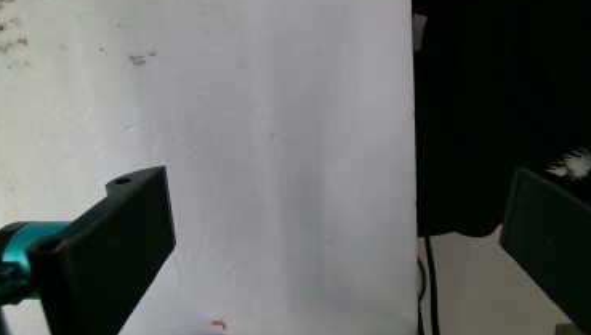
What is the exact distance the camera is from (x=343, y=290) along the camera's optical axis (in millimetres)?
247

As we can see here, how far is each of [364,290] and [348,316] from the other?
24 millimetres

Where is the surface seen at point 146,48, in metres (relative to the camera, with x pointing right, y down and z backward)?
(-0.087, -0.070, -0.205)

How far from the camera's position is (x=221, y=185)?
0.742 feet

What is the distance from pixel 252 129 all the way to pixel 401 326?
0.181 m

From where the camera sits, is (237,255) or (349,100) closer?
(349,100)

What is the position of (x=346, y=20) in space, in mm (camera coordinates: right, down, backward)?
(30, -86, -203)

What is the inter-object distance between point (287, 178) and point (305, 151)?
21 millimetres

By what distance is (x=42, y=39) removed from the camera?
0.204 metres

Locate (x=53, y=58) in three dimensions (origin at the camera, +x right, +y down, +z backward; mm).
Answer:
(-142, -64, -206)

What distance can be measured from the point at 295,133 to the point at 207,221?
8.3cm

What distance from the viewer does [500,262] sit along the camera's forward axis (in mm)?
990

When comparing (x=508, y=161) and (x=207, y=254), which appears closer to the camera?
(x=207, y=254)

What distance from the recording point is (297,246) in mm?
238

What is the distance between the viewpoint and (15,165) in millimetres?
222

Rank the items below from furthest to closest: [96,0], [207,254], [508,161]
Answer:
[508,161]
[207,254]
[96,0]

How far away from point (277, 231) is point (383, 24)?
14.6 cm

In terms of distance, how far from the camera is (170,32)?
20.3 centimetres

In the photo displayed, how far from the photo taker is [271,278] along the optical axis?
0.798 ft

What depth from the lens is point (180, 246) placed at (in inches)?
9.30

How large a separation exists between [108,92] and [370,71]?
0.523ft

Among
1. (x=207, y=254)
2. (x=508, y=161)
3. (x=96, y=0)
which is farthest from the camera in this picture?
(x=508, y=161)
